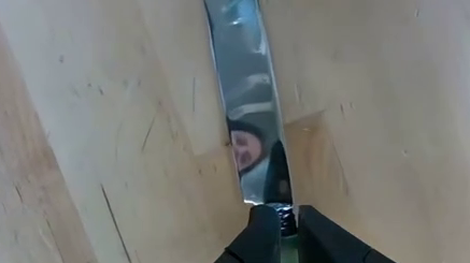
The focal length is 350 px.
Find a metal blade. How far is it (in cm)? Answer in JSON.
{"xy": [236, 26], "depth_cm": 10.2}
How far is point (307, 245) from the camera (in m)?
0.089
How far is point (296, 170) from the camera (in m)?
0.110
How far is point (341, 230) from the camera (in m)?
0.086
